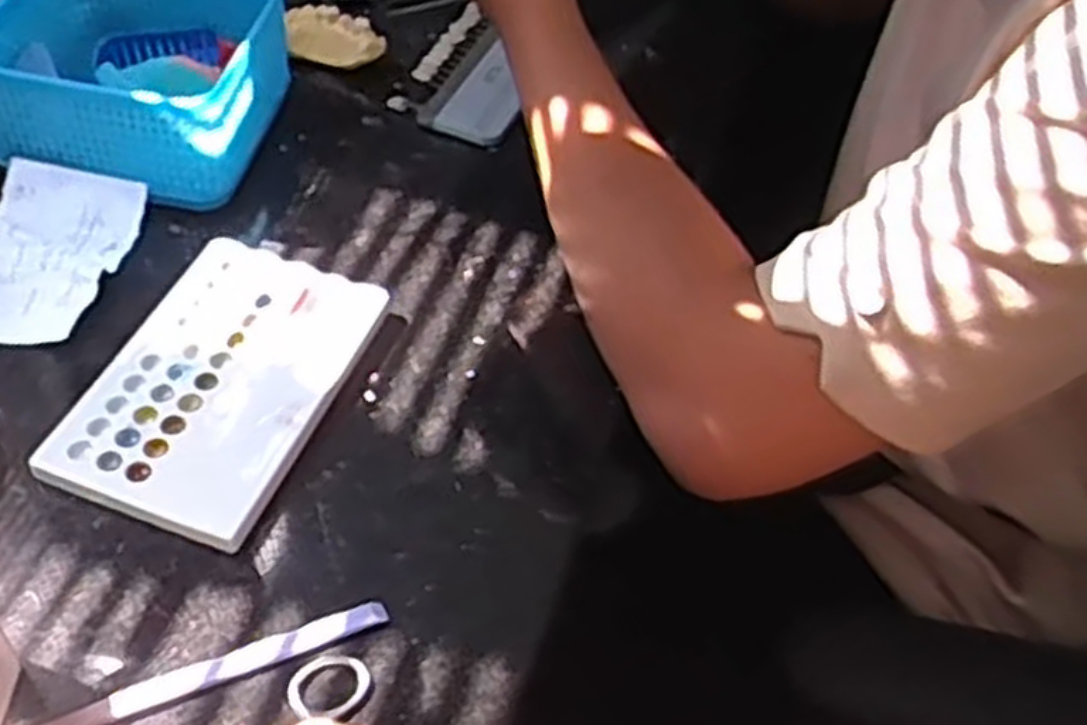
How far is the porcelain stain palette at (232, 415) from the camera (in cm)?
47.0
